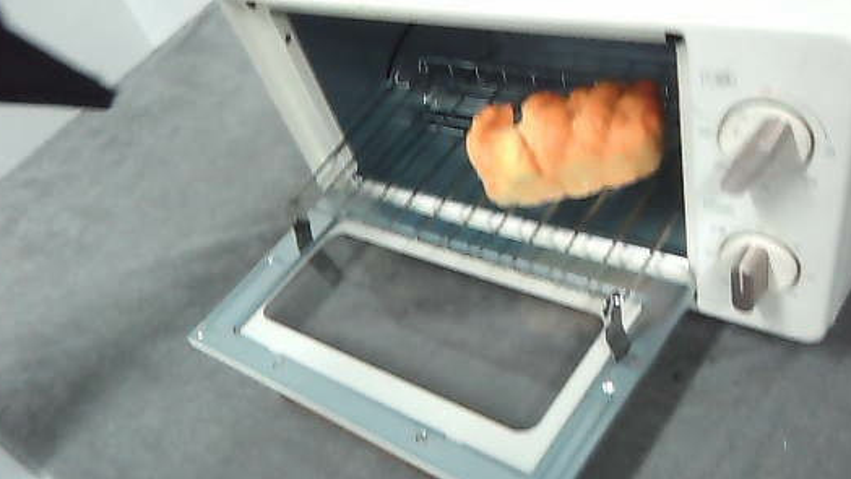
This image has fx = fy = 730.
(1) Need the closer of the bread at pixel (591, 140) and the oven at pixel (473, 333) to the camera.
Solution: It looks like the bread is nearer.
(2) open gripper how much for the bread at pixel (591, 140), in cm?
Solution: It measures about 5.7cm.
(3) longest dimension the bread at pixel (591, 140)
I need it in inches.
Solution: Around 4.1in, longest side.
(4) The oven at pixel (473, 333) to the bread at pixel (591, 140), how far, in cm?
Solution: roughly 15.1cm
